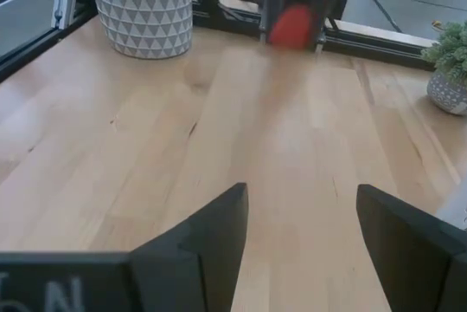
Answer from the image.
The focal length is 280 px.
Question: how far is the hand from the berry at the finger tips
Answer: 11.4 centimetres

